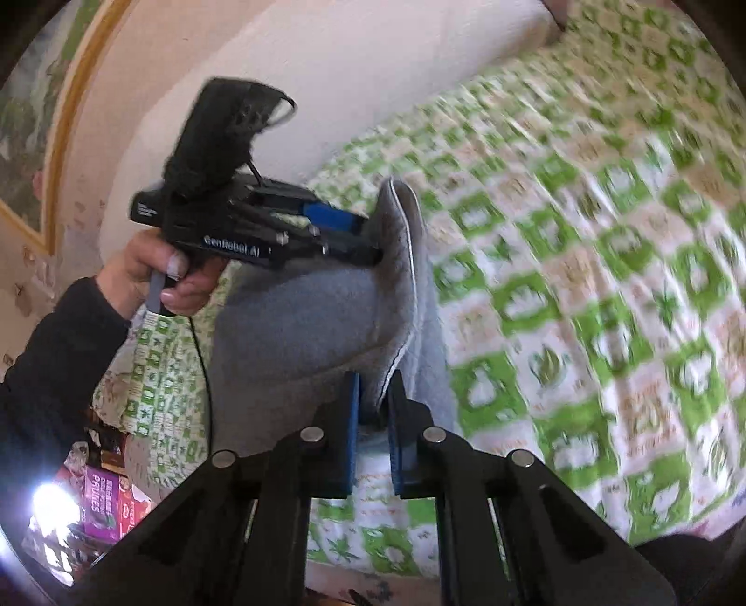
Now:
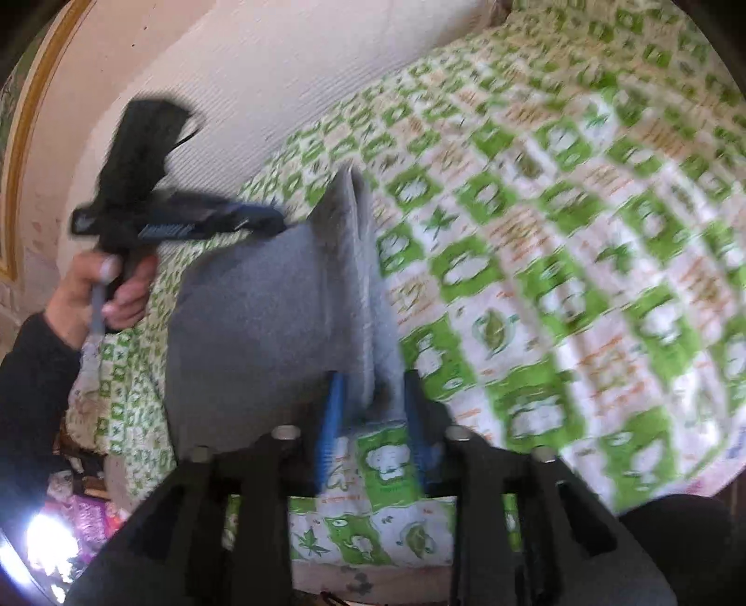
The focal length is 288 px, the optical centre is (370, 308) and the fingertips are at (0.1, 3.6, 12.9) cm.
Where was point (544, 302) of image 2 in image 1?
[595, 345]
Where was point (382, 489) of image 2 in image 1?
[419, 505]
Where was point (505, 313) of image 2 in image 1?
[558, 352]
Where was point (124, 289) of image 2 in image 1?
[188, 281]
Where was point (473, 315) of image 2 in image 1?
[529, 351]
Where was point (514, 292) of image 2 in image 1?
[570, 333]
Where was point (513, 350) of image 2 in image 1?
[562, 389]
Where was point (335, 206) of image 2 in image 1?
[391, 222]
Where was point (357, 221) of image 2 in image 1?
[410, 238]
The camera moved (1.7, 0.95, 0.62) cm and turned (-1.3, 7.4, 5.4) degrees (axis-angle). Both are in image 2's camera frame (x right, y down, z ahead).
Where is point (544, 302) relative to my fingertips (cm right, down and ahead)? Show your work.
Match in image 1: (595, 345)
Lens distortion: too large to triangulate
Depth by eye ≈ 12.9 cm
Right of the camera ≈ 9.0 cm
Down from the camera ≈ -0.3 cm
From the fingertips = (right, down, depth) − fingertips = (9.0, -0.3, 12.9) − (0.1, 3.6, 12.9) = (8.9, -3.9, 0.0) cm
If I closed now, would that point be between the fingertips? no
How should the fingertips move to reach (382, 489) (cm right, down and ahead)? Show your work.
Match in image 1: (419, 505)
Lens distortion: too large to triangulate
Depth by eye ≈ 13.6 cm
Right of the camera ≈ 0.7 cm
Down from the camera ≈ 10.0 cm
From the fingertips = (right, down, depth) − fingertips = (0.7, 10.0, 13.6) − (0.1, 3.6, 12.9) = (0.6, 6.4, 0.7) cm
If I closed now, would that point be between the fingertips? no
